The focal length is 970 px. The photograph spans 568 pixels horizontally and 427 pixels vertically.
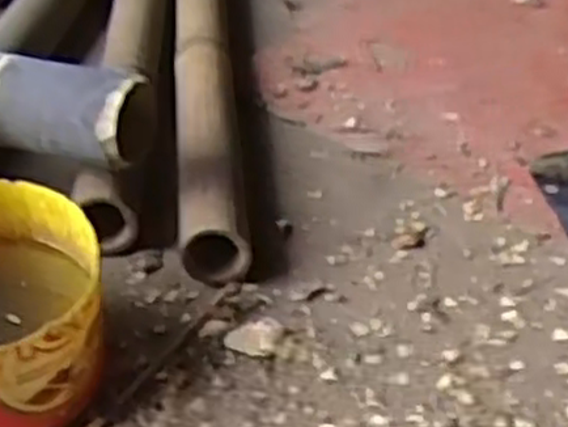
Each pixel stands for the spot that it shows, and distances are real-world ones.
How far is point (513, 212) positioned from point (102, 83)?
33.4 cm

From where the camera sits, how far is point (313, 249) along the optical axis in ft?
2.454

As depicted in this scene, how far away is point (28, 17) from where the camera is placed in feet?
3.225

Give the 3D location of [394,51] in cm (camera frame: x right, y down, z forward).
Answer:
(10.8, -15.8, 95.7)

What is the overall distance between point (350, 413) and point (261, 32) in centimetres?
46.9

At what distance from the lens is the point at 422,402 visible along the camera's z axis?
63.2cm

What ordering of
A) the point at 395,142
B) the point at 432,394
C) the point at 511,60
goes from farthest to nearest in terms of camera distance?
the point at 511,60, the point at 395,142, the point at 432,394

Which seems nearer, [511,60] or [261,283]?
[261,283]

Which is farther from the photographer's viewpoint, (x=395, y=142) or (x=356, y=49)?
(x=356, y=49)

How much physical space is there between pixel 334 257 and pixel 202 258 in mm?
107

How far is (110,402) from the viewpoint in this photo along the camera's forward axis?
0.626 metres

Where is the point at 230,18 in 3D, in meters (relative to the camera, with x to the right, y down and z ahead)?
(-0.052, -0.190, 0.956)

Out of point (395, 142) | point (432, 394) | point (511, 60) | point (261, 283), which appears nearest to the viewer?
point (432, 394)

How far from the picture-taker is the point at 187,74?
846mm

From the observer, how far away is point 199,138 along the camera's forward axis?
773 millimetres

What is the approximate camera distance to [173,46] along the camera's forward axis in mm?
888

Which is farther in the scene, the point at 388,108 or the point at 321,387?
the point at 388,108

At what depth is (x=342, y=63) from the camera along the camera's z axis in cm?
94.1

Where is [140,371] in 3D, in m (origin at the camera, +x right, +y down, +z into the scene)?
(-0.095, 0.105, 0.645)

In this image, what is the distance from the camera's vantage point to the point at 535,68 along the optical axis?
3.031ft

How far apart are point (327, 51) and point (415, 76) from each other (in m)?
0.093

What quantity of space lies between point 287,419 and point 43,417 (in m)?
0.152

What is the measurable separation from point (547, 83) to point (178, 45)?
342mm
